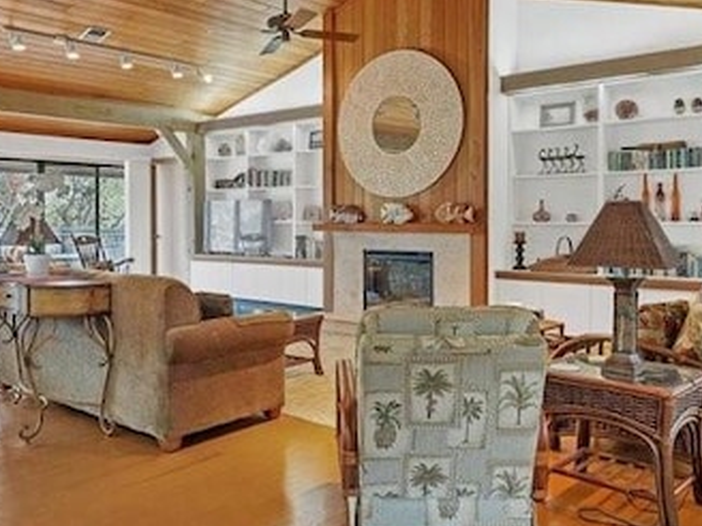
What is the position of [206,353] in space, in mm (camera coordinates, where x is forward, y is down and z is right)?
(4225, 510, -820)

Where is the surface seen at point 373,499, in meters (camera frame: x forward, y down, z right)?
(2.98, 0.91, 0.08)

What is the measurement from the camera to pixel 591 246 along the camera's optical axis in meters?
3.29

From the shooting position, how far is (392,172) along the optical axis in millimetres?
7386

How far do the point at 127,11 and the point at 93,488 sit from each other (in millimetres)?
4851

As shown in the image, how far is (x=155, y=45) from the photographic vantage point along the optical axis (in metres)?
7.76

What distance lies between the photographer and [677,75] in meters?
6.70

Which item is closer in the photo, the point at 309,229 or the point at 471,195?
the point at 471,195

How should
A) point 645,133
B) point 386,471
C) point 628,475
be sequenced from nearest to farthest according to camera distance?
point 386,471 < point 628,475 < point 645,133

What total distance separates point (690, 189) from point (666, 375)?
387cm

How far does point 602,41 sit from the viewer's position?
686cm

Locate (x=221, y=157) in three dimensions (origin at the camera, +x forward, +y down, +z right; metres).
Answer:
(10.24, -1.46, -1.79)

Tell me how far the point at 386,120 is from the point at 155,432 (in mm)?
4238

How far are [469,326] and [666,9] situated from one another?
15.7 ft

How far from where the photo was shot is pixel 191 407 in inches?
167

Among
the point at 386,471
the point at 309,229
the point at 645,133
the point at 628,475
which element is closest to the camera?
the point at 386,471

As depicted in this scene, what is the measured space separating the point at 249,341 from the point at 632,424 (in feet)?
7.10

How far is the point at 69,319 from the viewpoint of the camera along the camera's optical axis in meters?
4.64

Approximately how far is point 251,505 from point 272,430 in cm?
115

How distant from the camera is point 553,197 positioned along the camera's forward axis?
7.47 meters

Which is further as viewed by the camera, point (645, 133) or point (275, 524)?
point (645, 133)

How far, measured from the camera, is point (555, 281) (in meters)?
6.91

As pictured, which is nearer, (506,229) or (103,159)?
(506,229)
